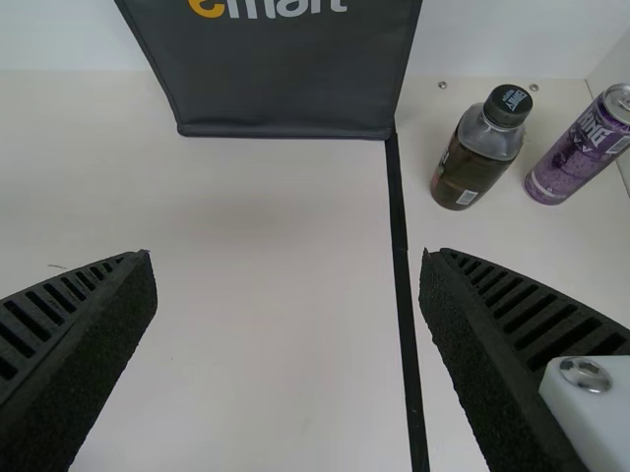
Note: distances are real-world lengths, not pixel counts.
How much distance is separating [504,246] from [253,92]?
14.34 inches

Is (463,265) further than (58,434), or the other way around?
(463,265)

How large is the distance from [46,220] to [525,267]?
597 millimetres

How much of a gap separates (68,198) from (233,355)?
30.4cm

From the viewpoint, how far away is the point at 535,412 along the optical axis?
2.39 inches

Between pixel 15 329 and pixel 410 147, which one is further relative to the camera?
pixel 410 147

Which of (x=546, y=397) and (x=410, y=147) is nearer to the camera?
(x=546, y=397)

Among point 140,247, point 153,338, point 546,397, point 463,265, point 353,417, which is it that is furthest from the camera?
point 140,247

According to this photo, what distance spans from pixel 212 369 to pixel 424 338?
9.18 inches

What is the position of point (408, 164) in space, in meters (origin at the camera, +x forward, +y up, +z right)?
(0.528, 0.097, 0.126)

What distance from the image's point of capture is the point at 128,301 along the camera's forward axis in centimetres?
9.7

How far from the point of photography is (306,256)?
0.467 metres

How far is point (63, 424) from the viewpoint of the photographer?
0.070 m

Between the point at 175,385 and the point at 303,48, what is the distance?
1.258 ft

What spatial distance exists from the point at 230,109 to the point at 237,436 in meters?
0.386

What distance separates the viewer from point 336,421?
0.390 meters

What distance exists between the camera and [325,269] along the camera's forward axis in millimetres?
460

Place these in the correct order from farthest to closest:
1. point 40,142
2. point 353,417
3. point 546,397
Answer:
point 40,142, point 353,417, point 546,397

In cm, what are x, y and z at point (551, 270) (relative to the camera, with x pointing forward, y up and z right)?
(46.5, -4.3, 28.6)

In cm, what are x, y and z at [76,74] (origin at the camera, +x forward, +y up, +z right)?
(59.1, 24.9, -37.0)

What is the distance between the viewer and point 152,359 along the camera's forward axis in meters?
0.413

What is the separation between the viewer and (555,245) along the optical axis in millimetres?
480

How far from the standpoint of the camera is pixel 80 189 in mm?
503
